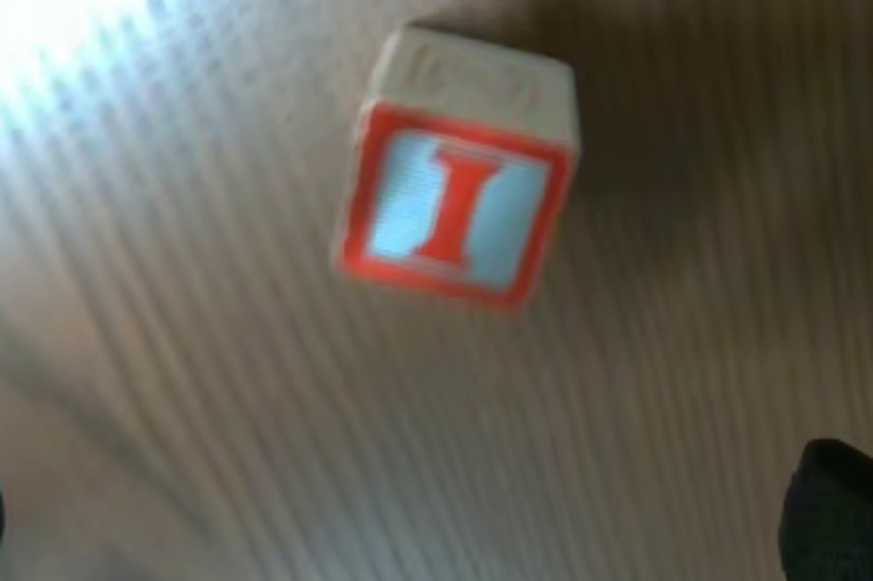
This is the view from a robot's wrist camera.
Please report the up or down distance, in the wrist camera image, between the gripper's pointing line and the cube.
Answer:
up: 0.024 metres
